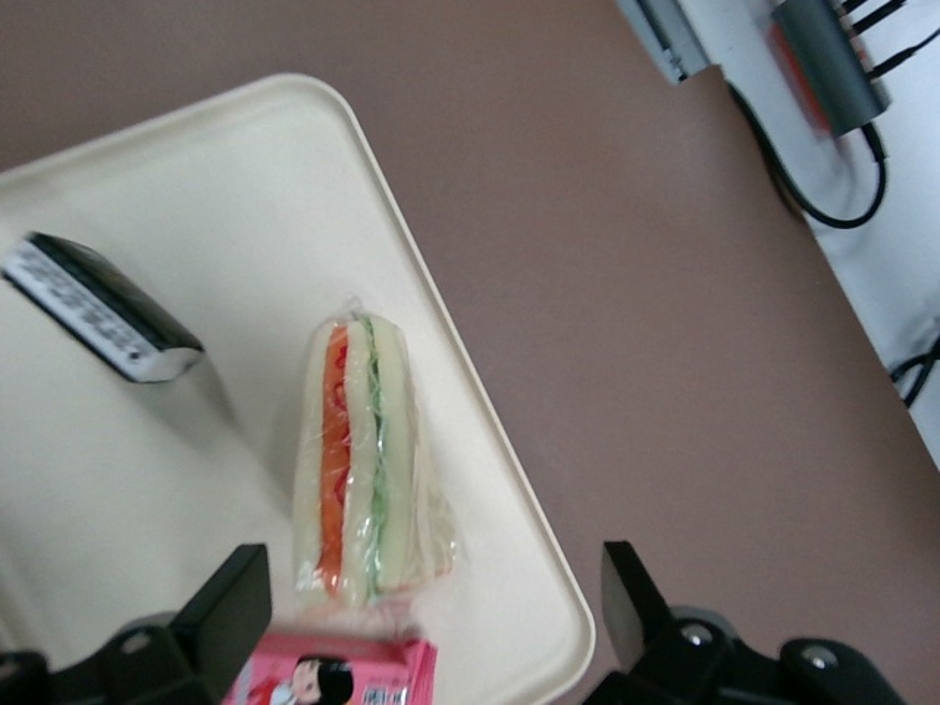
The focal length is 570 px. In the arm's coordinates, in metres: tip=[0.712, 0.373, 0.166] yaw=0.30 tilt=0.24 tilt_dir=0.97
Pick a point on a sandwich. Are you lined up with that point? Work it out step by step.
Sandwich: pixel (364, 458)
Where the gripper would land: (414, 479)
Offset right in the picture ≈ -0.021 m
Offset up in the picture ≈ 0.010 m
Picture right, in the arm's axes = (cos(yaw), sin(yaw)) = (cos(0.30), sin(0.30)) = (0.955, 0.296)
Picture up, in the arm's axes = (-sin(yaw), cos(yaw)) = (-0.296, 0.955)
Move = offset right × picture right + offset up × picture up = -0.021 × (0.955, 0.296) + 0.010 × (-0.296, 0.955) = (-0.023, 0.003) m
New position = tip + move = (0.712, 0.373) + (-0.023, 0.003) = (0.689, 0.376) m
Distance to move = √((-0.023)² + 0.003²) = 0.023 m
Lined up (within 0.02 m)? 0.023 ≥ 0.02, so no
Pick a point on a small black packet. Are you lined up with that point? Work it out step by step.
Small black packet: pixel (97, 309)
Where the gripper would land: (414, 479)
Offset right in the picture ≈ -0.135 m
Offset up in the picture ≈ 0.076 m
Picture right, in the arm's axes = (cos(yaw), sin(yaw)) = (cos(0.30), sin(0.30)) = (0.955, 0.296)
Picture up, in the arm's axes = (-sin(yaw), cos(yaw)) = (-0.296, 0.955)
Move = offset right × picture right + offset up × picture up = -0.135 × (0.955, 0.296) + 0.076 × (-0.296, 0.955) = (-0.151, 0.033) m
New position = tip + move = (0.712, 0.373) + (-0.151, 0.033) = (0.561, 0.406) m
Distance to move = √((-0.151)² + 0.033²) = 0.155 m
Lined up (within 0.02 m)? 0.155 ≥ 0.02, so no
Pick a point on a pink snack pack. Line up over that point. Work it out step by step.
Pink snack pack: pixel (341, 676)
Where the gripper would land: (414, 479)
Offset right in the picture ≈ -0.035 m
Offset up in the picture ≈ -0.102 m
Picture right, in the arm's axes = (cos(yaw), sin(yaw)) = (cos(0.30), sin(0.30)) = (0.955, 0.296)
Picture up, in the arm's axes = (-sin(yaw), cos(yaw)) = (-0.296, 0.955)
Move = offset right × picture right + offset up × picture up = -0.035 × (0.955, 0.296) + (-0.102) × (-0.296, 0.955) = (-0.003, -0.108) m
New position = tip + move = (0.712, 0.373) + (-0.003, -0.108) = (0.709, 0.265) m
Distance to move = √((-0.003)² + (-0.108)²) = 0.108 m
Already lined up (within 0.02 m)? 0.108 ≥ 0.02, so no
